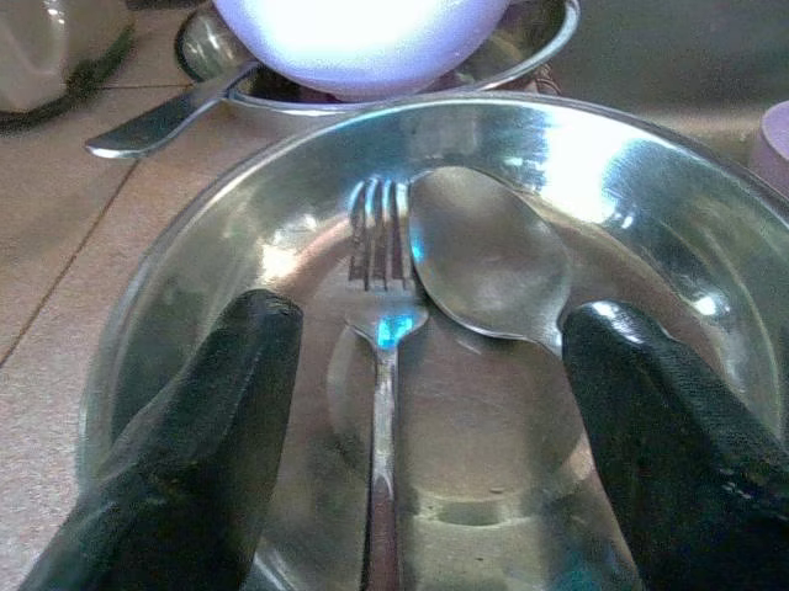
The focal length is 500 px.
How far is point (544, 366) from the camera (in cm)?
13.7
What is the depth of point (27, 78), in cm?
21.7
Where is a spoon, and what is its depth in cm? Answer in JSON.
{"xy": [499, 282], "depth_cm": 14.4}
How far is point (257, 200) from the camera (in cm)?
14.5
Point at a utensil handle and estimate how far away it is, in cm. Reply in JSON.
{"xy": [382, 548], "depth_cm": 9.6}
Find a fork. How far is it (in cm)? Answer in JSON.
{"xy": [387, 310], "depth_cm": 14.2}
